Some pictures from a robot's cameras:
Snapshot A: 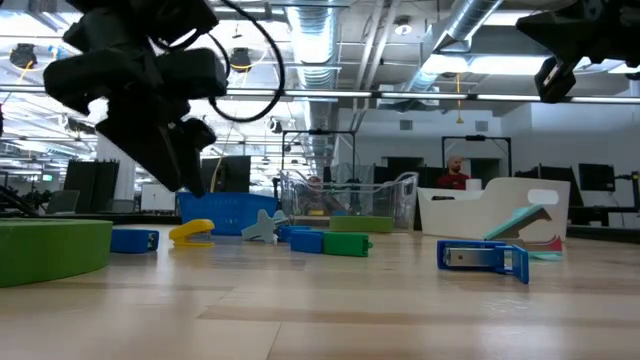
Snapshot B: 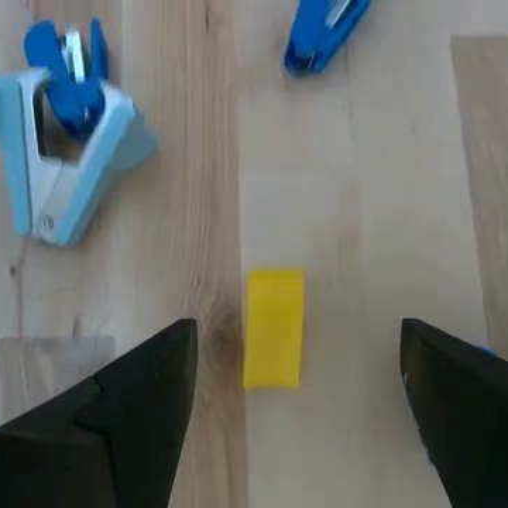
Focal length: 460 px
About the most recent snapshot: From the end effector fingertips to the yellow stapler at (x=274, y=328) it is 0.03 m.
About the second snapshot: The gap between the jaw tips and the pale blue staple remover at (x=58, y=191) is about 0.09 m.
